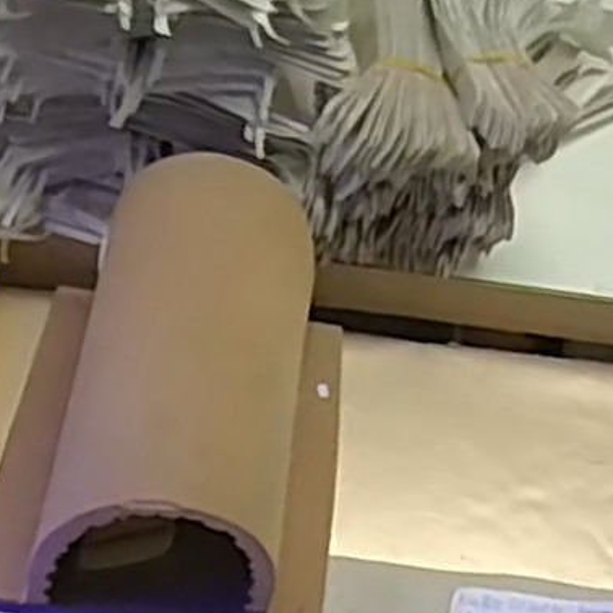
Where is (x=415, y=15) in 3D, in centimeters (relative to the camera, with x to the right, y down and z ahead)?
(5.7, -15.3, 59.5)

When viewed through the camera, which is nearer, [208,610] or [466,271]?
[208,610]

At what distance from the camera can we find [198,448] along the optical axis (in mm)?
442

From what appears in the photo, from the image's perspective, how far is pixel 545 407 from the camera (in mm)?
610

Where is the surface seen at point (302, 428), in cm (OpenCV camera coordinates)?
(-0.2, 6.3, 57.1)

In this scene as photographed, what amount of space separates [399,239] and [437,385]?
83 millimetres

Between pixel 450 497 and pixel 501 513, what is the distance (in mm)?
27

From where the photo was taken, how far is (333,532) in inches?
21.51

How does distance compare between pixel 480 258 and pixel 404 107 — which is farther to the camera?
pixel 480 258

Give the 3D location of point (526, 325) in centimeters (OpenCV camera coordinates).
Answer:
(12.3, 1.1, 62.8)

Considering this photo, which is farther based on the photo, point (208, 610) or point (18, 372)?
point (18, 372)

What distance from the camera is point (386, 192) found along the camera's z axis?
0.56 meters

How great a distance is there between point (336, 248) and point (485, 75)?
0.391 ft

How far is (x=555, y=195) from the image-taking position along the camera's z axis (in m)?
0.66

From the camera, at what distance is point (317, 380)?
0.59 metres

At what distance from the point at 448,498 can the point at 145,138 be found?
0.25 metres

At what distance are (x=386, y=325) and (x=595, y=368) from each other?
12.2 centimetres

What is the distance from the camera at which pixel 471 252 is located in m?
0.61

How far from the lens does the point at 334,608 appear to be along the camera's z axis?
524mm

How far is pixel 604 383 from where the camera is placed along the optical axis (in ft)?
2.04

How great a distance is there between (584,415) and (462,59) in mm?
202
